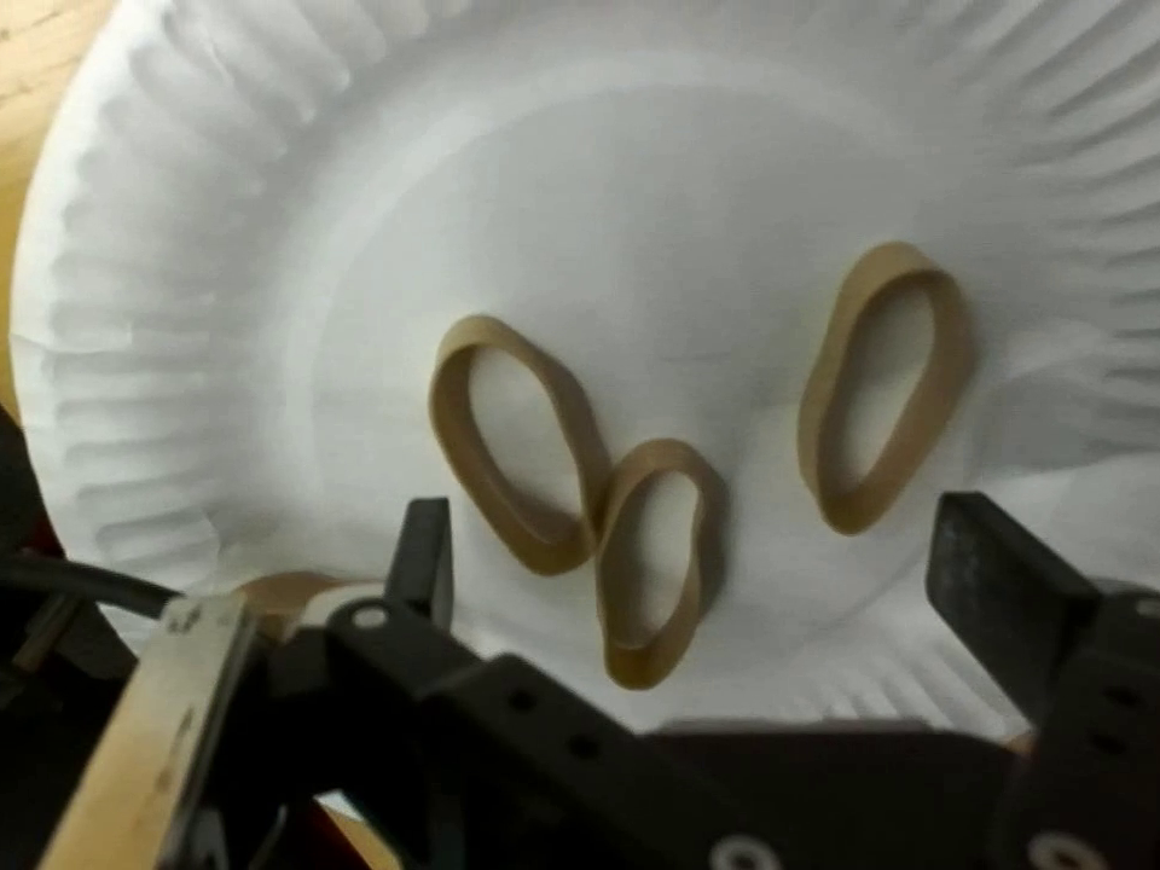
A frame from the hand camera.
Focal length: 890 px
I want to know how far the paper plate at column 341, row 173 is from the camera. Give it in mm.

Close to 147 mm.

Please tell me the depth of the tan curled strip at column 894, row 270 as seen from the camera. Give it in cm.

Estimated at 15.5 cm.

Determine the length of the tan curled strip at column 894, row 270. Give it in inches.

2.2 in.

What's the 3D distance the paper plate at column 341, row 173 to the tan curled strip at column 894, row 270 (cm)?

9.6 cm

